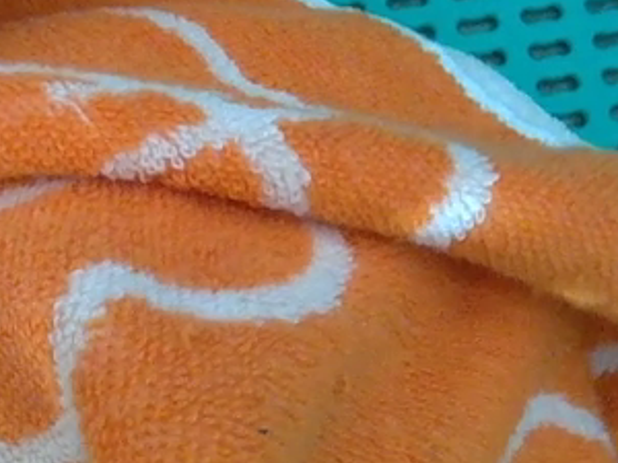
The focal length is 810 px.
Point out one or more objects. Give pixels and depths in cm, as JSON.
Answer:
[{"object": "orange towel", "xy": [172, 324], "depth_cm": 9.1}]

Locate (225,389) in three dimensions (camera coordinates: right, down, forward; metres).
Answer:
(-0.009, 0.017, 0.087)

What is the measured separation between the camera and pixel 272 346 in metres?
0.095

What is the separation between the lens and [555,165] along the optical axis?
0.121 metres

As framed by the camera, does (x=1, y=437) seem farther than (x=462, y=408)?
No

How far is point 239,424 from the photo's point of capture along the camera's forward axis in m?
0.085

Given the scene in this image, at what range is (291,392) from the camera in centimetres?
9.3

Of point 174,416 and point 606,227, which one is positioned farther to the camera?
point 606,227

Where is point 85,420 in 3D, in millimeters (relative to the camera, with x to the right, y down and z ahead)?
(-25, 21, 87)

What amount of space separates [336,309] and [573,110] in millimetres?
116

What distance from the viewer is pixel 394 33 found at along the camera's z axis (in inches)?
6.06

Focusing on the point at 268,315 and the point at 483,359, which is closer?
the point at 268,315

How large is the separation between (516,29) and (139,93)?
0.409 feet

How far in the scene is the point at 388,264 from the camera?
0.373 feet

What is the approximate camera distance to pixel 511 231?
0.374 feet

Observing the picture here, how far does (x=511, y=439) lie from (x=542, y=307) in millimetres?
21

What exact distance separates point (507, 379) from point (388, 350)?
23 mm

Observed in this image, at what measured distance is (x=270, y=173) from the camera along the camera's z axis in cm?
10.4
